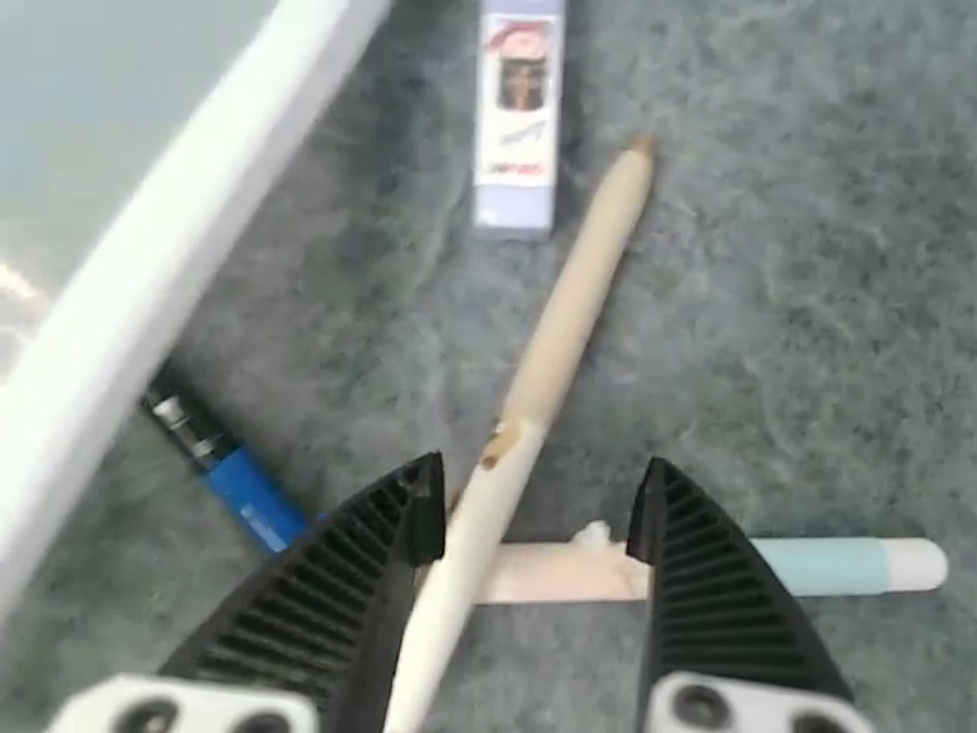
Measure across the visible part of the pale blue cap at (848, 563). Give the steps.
True size ≈ 1.3 cm
Opposite edges: (848, 538), (848, 594)
Size in the image = 594 - 538 = 56 px
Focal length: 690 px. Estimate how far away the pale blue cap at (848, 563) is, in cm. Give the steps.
Distance from the camera = focal length × true size / size in the image = 690 × 1.3 / 56 = 16.0 cm
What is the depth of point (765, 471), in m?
0.172
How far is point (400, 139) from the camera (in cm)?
17.5
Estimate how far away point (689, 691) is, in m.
0.075
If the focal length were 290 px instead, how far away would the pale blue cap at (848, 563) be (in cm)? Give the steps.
Distance from the camera = focal length × true size / size in the image = 290 × 1.3 / 56 = 6.7 cm
